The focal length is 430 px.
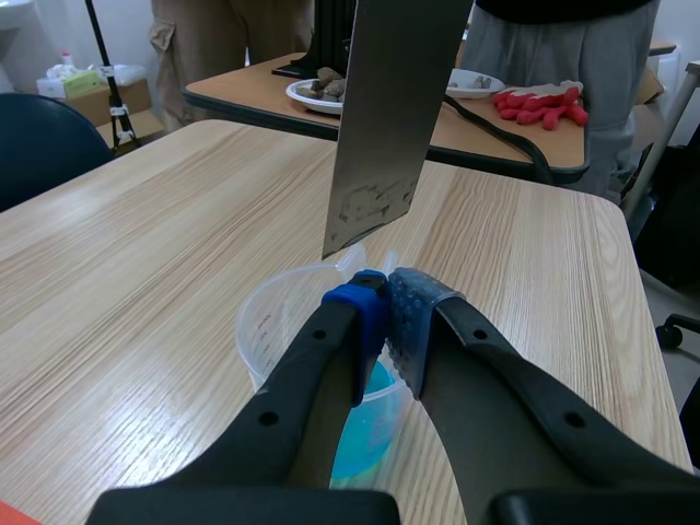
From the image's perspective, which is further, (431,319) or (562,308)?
(562,308)

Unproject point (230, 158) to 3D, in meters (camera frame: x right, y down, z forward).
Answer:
(-0.157, -0.144, 0.548)

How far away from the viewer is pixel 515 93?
76.1cm

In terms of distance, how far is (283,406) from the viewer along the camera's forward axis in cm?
7.2

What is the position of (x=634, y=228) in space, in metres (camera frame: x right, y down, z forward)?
(1.085, -0.165, 1.642)

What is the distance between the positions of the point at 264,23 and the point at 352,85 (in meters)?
1.12

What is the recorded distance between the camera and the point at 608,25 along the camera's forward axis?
0.79 metres

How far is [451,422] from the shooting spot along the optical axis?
9.8 centimetres

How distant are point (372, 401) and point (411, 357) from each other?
70 millimetres

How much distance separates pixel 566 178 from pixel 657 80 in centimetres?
182.4

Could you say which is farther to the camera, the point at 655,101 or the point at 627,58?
the point at 655,101

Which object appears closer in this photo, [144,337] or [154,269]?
[144,337]

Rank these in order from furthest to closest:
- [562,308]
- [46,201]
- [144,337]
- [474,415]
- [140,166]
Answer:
[140,166] > [46,201] > [562,308] > [144,337] > [474,415]

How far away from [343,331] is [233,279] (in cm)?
28.3

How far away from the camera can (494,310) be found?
349 mm

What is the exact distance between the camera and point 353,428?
195mm

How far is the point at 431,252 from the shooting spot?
40.8 centimetres

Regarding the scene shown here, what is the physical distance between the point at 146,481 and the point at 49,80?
2.02m

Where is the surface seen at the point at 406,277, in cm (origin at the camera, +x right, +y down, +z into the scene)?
(1.5, 0.2, 12.2)

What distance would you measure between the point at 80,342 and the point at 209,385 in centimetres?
10.2

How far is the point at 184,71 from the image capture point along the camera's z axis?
1044 millimetres

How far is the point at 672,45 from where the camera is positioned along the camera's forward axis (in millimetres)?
1558

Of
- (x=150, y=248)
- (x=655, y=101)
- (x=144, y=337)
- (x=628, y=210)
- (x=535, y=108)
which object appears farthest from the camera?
(x=655, y=101)
